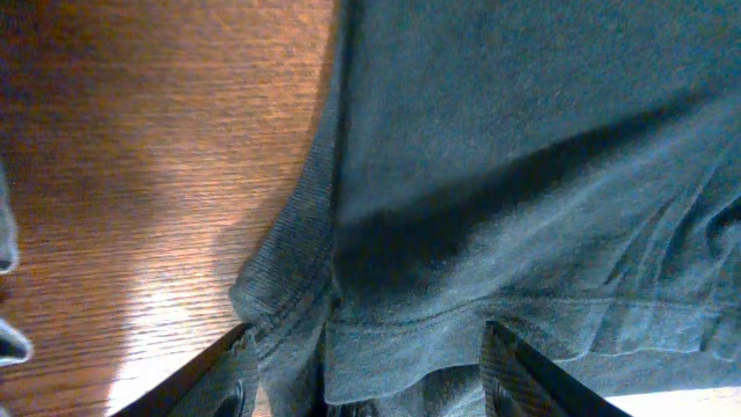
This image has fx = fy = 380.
In the direction the gripper is pointing, how far off is the fabric at (515, 198)? Tell me briefly.
Answer: Still 5.4 cm.
For the fabric at (515, 198), what's the left/right correction for the gripper? Tell me briefly.
Answer: Roughly 5.3 cm right.
What vertical offset, in the gripper frame, lies between the fabric at (515, 198) and the gripper's approach axis? Answer in a sentence.
Answer: Go 1.5 cm up.
